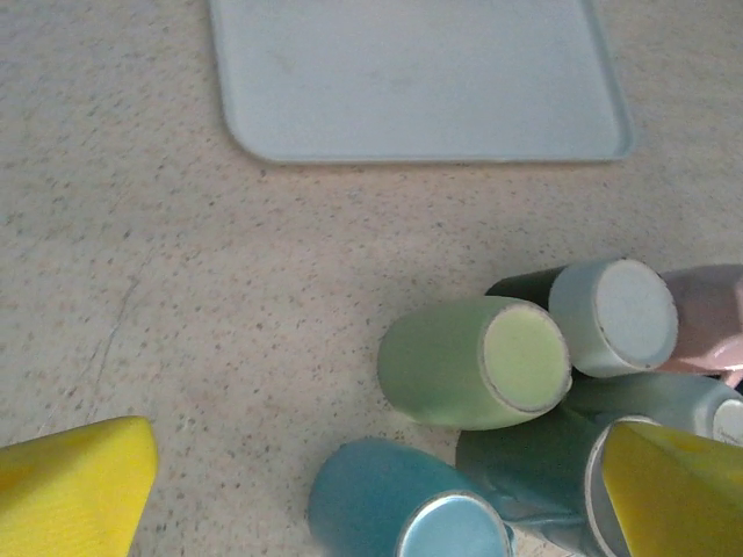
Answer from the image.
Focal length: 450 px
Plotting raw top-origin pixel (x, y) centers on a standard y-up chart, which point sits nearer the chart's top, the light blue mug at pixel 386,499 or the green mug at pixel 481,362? the light blue mug
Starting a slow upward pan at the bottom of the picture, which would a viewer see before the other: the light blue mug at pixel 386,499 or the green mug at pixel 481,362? the light blue mug
